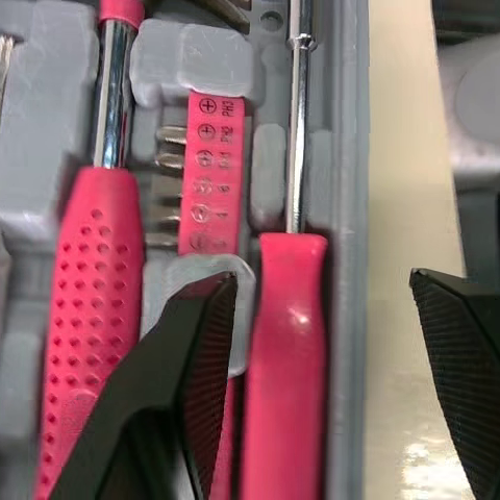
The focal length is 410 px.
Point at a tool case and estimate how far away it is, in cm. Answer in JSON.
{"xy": [43, 148], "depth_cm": 11.1}
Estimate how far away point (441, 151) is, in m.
0.140
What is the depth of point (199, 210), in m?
0.112
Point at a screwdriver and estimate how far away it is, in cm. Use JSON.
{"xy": [97, 286], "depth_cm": 10.4}
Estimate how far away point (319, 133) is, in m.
0.123
